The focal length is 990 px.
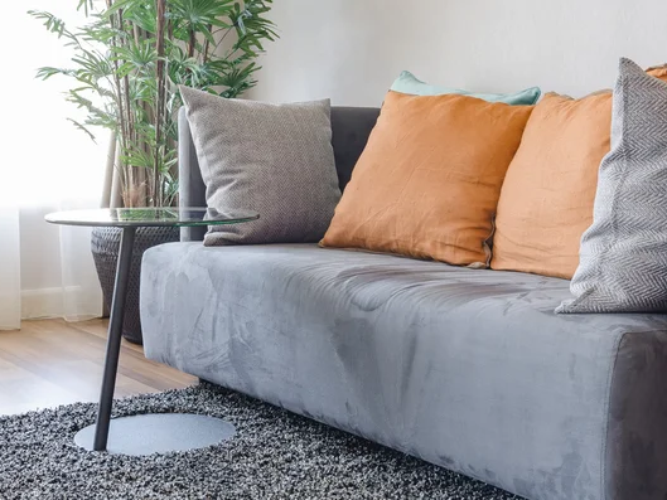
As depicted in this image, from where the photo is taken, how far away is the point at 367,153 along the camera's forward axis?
275cm

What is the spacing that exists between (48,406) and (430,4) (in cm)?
176

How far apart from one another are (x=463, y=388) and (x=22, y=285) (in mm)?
2683

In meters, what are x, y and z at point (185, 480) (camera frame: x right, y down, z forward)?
(-0.31, 0.48, 2.06)

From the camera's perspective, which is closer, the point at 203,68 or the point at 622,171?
the point at 622,171

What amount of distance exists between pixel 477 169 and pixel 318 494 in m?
0.95

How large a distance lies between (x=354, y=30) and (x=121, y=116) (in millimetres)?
945

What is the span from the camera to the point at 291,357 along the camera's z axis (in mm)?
2293

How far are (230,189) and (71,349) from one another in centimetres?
108

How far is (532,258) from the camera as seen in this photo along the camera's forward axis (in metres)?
2.27

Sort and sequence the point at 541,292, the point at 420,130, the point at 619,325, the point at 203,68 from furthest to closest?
the point at 203,68 → the point at 420,130 → the point at 541,292 → the point at 619,325

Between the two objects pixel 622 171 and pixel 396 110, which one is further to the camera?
pixel 396 110

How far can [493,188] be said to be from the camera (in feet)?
8.11

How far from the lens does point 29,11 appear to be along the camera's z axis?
3639 millimetres

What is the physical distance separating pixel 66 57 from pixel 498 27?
5.95 feet

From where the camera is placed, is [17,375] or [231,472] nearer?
[231,472]

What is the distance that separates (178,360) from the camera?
2740 millimetres

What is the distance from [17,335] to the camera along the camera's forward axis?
3.71 metres

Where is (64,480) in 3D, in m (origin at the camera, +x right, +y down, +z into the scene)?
(-0.55, 0.48, 2.05)

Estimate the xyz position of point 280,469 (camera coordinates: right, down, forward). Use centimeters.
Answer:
(-11, 47, 212)

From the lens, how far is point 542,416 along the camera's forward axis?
166 cm

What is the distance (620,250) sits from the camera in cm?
170

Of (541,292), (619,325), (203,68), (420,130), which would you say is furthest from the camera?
(203,68)
